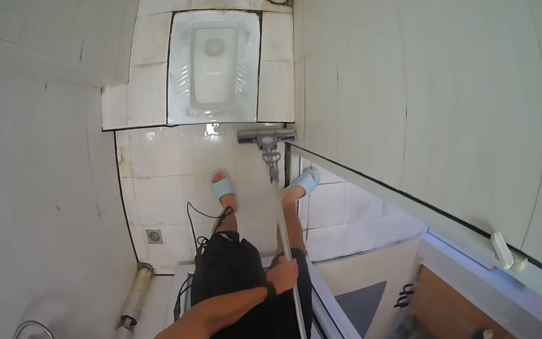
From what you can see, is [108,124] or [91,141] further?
[108,124]

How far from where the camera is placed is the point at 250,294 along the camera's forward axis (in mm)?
441

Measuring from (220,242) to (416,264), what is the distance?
1861mm

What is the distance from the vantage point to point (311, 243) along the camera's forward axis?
55.22 inches

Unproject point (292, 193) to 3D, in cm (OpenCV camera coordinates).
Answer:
(10.3, 11.8, 110.0)

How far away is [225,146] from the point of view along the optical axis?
1164 mm

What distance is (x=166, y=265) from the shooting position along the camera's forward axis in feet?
3.96

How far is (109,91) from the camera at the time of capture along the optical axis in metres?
0.81

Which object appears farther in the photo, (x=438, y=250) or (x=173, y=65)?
(x=438, y=250)

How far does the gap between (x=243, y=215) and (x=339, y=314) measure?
2.727 feet

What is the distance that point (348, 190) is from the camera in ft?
4.62

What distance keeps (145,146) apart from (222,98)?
1.582 feet

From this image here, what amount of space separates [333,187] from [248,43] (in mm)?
958

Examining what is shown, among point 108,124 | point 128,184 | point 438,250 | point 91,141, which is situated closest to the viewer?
point 91,141

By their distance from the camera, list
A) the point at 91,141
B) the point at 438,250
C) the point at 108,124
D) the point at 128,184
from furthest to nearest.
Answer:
the point at 438,250, the point at 128,184, the point at 108,124, the point at 91,141

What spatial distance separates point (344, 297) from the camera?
164.6 centimetres

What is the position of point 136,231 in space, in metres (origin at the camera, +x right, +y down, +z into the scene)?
(-0.787, 0.362, 1.133)

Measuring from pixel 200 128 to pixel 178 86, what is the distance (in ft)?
0.87

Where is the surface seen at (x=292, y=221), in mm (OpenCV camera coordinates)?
(88, 216, 926)

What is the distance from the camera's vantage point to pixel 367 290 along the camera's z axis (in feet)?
5.38

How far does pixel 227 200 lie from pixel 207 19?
36.03 inches

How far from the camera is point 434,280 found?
4.616 ft
